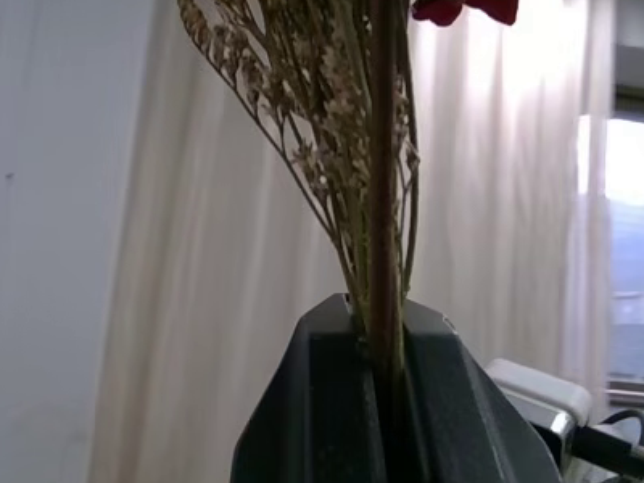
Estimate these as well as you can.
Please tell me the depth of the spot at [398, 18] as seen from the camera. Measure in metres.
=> Around 0.080 m.
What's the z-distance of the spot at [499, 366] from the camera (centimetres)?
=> Roughly 28.8 cm from the viewpoint.
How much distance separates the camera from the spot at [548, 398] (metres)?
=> Its depth is about 0.270 m.
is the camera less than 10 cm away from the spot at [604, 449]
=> No
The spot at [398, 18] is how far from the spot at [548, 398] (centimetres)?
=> Straight line: 22.9 cm.
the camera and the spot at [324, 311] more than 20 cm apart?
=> No
